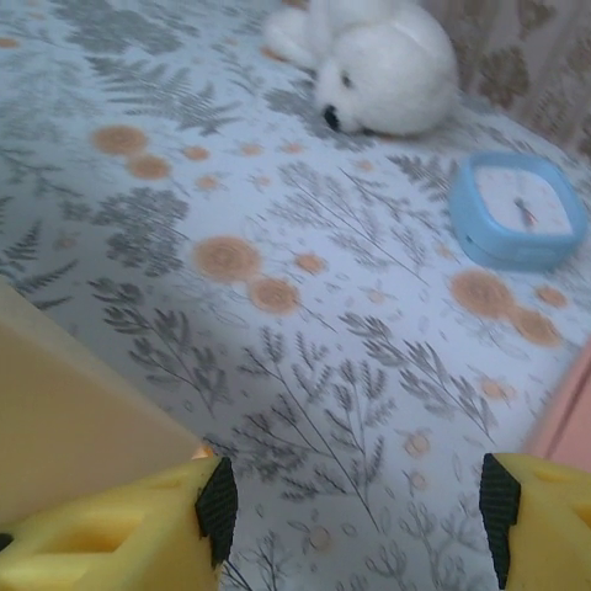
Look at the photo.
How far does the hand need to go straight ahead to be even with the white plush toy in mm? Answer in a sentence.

In the gripper's forward direction, the gap from the tips to the white plush toy measures 347 mm.

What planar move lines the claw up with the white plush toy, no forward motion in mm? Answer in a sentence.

Getting the TCP in line with the white plush toy takes 23 mm to the right and 79 mm up.

